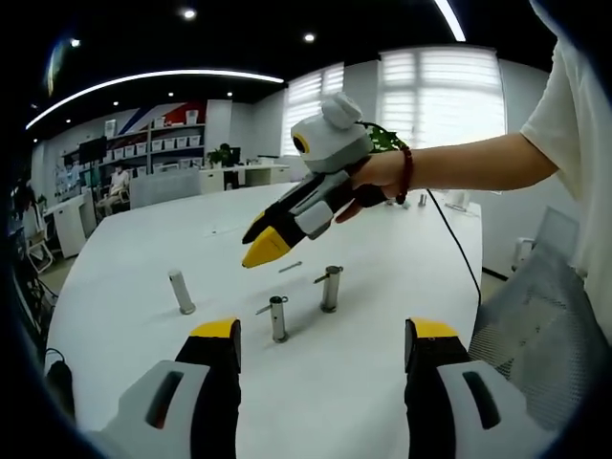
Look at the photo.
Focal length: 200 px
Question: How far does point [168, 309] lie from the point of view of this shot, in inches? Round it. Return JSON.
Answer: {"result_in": 9}

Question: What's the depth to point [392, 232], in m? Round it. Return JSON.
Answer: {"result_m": 0.57}

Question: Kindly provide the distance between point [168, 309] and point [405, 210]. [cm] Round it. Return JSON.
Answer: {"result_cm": 91}

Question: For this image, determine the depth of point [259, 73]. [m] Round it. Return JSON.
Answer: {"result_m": 3.28}

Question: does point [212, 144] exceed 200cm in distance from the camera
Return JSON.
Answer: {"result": true}

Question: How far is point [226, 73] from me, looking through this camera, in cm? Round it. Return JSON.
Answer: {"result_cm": 266}

